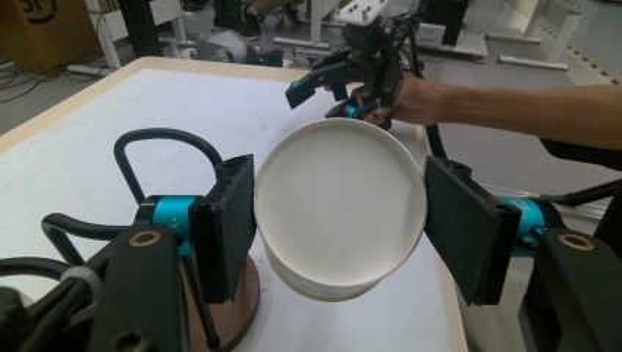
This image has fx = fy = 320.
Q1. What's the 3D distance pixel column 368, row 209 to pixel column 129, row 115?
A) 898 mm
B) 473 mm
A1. B) 473 mm

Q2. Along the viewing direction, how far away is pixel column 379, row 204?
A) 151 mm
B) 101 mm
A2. B) 101 mm

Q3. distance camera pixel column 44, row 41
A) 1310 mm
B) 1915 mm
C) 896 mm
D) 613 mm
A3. B) 1915 mm

